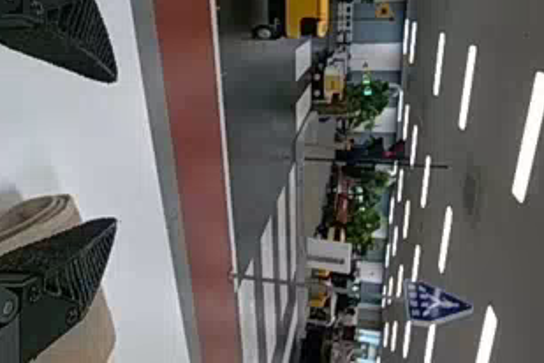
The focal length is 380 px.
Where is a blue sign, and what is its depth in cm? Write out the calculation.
Pixel: (435, 307)
Edges: (405, 303), (470, 303)
Apparent span = 470 - 405 = 65 px
Actual span ≈ 54.7 cm
Depth = focal length · actual span / apparent span = 380 · 54.7 / 65 = 319.8 cm
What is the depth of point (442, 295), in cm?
316.2
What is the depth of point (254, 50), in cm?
414.7
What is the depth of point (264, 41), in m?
4.59
